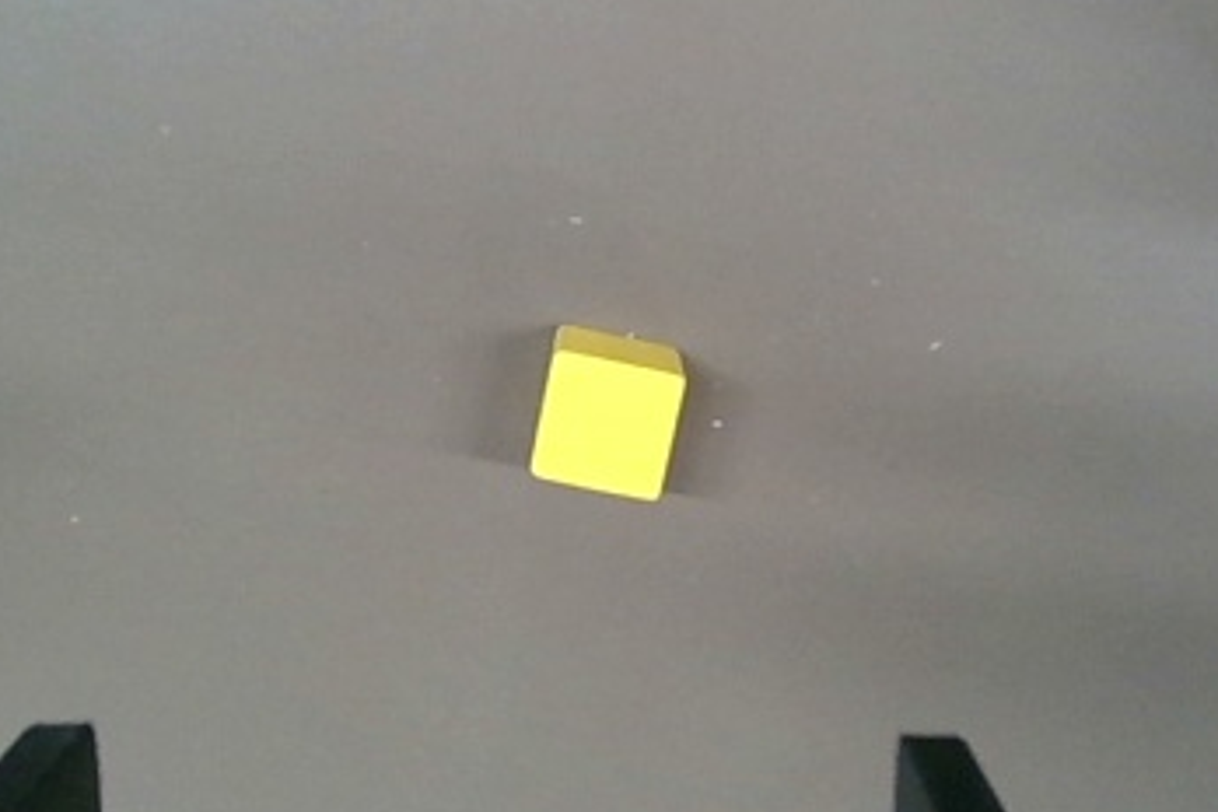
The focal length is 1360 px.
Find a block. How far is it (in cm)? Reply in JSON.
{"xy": [610, 411], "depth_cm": 50.2}
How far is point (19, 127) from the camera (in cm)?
54.2
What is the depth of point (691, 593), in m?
0.563
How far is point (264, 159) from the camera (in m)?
0.540
